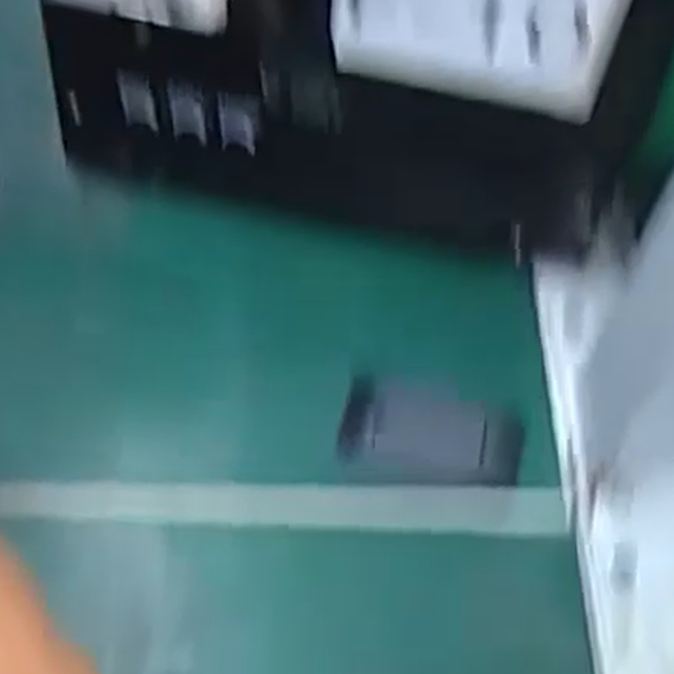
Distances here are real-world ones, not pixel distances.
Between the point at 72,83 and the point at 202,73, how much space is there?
4.6 cm

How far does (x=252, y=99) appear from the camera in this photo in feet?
1.12

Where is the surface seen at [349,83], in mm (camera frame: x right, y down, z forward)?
(4, -75, 325)

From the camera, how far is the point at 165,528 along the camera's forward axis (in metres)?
0.33

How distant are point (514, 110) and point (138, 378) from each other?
0.16 meters

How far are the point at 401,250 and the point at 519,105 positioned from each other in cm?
8.1

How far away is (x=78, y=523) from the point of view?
12.77 inches

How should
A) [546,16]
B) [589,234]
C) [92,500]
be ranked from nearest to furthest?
[546,16]
[92,500]
[589,234]

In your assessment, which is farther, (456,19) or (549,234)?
(549,234)

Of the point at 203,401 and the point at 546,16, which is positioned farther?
the point at 203,401

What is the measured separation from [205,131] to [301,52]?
0.04m

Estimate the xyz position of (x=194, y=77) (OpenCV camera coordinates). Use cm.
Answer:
(-4.4, -8.1, 34.2)

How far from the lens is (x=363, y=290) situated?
14.91 inches

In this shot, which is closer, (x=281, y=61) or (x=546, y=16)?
(x=546, y=16)

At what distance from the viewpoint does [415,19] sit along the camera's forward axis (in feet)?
0.98

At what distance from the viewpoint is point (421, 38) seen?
11.99 inches

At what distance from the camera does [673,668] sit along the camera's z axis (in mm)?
314

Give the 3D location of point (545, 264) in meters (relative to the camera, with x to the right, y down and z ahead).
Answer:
(0.071, -0.025, 0.376)

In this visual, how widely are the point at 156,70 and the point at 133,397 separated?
0.11m

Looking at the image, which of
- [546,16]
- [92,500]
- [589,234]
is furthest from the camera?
[589,234]

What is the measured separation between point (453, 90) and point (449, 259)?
0.07 metres

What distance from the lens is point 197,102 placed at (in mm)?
347

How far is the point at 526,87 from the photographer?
1.023ft
